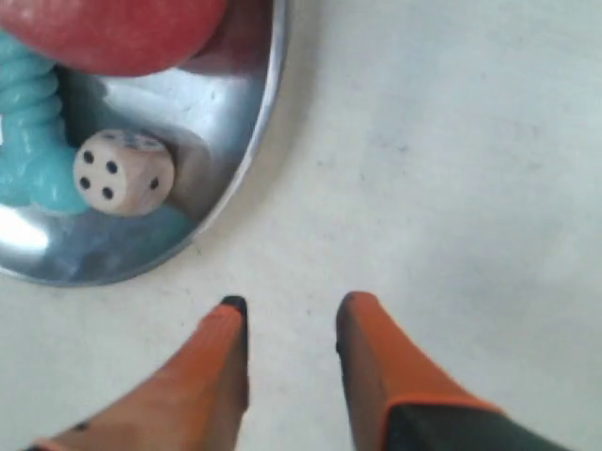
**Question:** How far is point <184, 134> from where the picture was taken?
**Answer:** About 19.6 centimeters.

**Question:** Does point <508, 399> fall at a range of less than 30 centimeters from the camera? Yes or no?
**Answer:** Yes.

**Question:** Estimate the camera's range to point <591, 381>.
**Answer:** About 16.6 centimeters.

